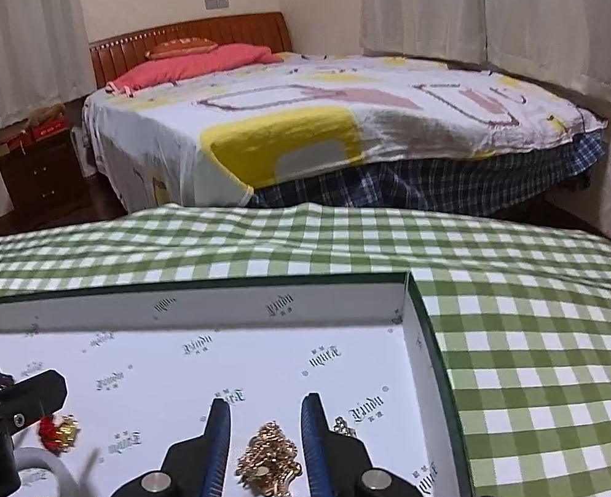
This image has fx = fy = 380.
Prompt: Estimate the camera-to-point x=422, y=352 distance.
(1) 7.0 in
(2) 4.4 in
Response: 1

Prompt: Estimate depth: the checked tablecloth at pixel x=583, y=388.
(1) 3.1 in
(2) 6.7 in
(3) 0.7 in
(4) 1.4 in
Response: 2

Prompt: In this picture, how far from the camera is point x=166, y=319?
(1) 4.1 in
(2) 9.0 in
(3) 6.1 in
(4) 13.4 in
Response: 2

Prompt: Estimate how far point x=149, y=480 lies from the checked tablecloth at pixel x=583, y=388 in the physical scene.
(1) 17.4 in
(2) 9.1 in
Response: 2

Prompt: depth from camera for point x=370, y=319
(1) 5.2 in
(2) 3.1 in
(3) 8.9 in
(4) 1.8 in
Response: 3

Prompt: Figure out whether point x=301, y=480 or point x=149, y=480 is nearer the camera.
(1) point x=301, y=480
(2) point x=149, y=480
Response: 2

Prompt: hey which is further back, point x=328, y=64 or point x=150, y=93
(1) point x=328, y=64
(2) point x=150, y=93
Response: 1

